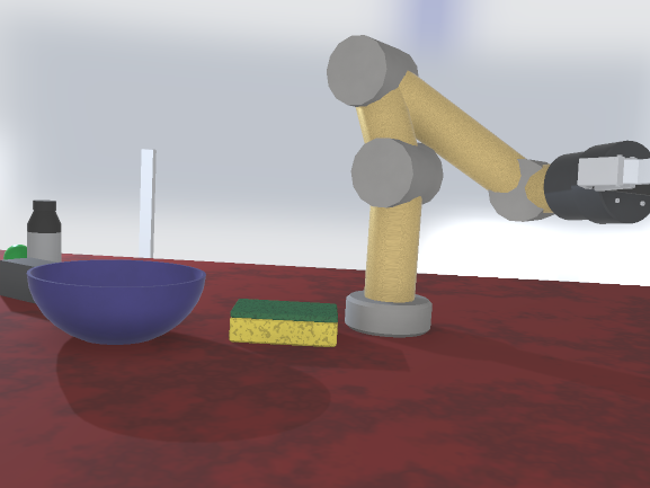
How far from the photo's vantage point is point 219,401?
0.503m

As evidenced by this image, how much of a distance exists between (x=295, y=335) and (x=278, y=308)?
0.040 metres

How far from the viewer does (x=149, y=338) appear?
64.5cm

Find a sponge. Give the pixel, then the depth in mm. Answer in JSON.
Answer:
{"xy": [284, 322], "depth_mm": 668}

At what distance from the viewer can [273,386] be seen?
545mm

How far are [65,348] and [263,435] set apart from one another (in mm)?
262

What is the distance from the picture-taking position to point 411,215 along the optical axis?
73.4 centimetres

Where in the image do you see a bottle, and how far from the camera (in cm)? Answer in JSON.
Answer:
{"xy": [44, 232], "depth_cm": 94.4}

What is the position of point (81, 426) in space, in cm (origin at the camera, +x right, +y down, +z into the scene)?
(-15.8, 11.9, 44.4)

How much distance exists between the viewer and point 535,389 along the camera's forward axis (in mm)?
574

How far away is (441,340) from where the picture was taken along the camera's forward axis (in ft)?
2.375

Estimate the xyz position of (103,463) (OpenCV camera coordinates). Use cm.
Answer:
(-12.7, 12.6, 39.2)

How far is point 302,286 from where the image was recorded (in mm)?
1004

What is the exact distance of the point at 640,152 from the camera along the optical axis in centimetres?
68.0

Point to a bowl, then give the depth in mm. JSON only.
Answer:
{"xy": [115, 305], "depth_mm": 593}

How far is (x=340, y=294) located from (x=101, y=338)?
15.98 inches
